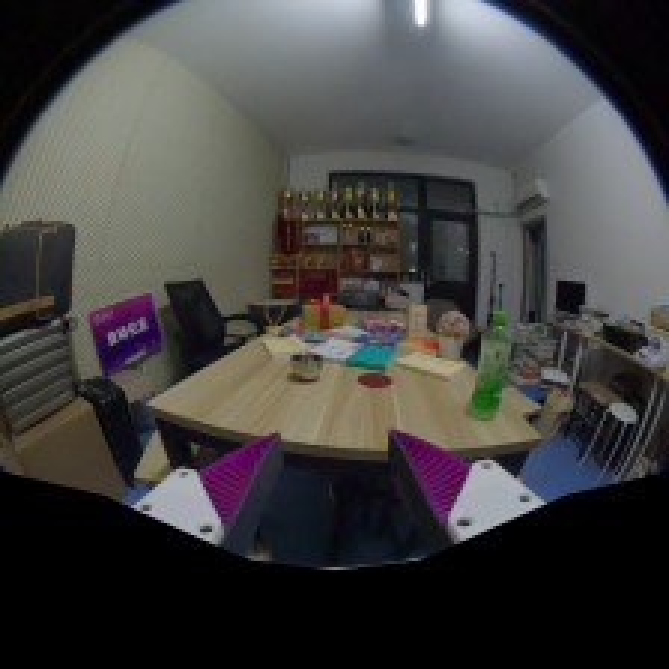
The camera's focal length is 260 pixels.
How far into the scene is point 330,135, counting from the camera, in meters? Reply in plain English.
Point 330,135 lies at roughly 2.829m from the camera.
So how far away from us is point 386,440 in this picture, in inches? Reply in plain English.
The range from the camera to point 386,440 is 16.3in.
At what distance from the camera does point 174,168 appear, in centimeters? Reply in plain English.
Point 174,168 appears at a camera distance of 143.0cm.
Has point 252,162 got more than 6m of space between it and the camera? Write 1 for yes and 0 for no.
0
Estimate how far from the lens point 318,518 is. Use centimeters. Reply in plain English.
Along the camera's viewing axis, point 318,518 is 113.6cm out.
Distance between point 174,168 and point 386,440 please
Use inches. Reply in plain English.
In the real scene, point 174,168 and point 386,440 are separated by 88.7in, point to point.
